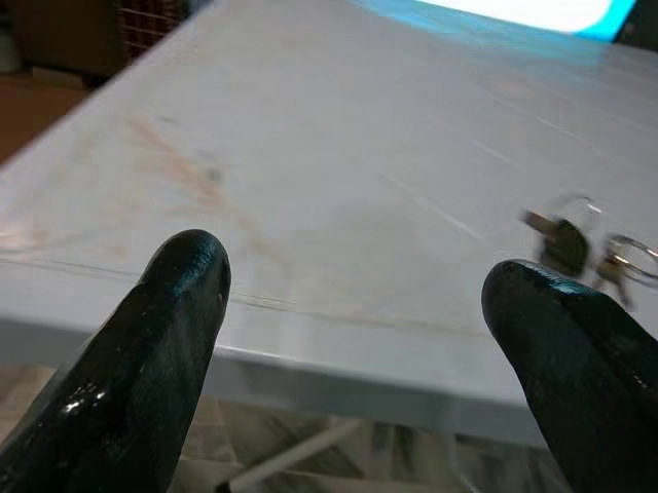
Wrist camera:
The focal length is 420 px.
<question>Which of these two is further from the camera: point 360,188, point 276,401?</question>
<answer>I'd go with point 360,188.</answer>
<question>Is point 329,355 set back farther from the camera than point 458,88? (Y/N)</question>
<answer>N</answer>
<question>please estimate depth for point 219,37</question>
<answer>Somewhere near 46.7 cm.</answer>
<question>Please give distance of point 329,355 from point 266,347.</question>
<answer>~2.9 cm</answer>
<question>how far away is point 219,37 from point 276,401</question>
<answer>They're about 42.7 cm apart.</answer>
